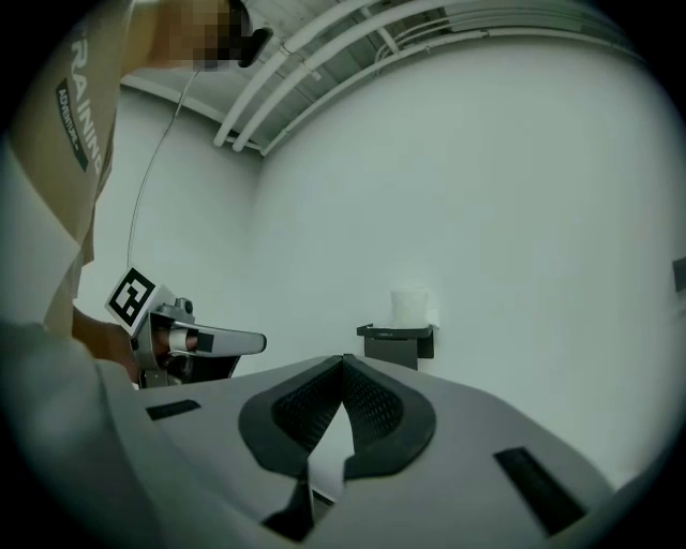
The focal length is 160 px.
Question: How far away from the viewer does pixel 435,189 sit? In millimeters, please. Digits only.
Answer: 415

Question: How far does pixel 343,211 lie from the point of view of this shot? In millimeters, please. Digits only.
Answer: 610

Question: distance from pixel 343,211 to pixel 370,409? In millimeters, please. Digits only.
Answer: 625

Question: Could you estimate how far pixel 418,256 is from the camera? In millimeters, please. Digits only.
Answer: 427

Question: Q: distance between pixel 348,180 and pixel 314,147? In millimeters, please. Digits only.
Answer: 468

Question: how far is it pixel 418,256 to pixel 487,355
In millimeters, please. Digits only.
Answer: 311

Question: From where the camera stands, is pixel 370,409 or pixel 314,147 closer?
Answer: pixel 370,409

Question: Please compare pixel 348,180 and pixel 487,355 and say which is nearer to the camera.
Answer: pixel 487,355

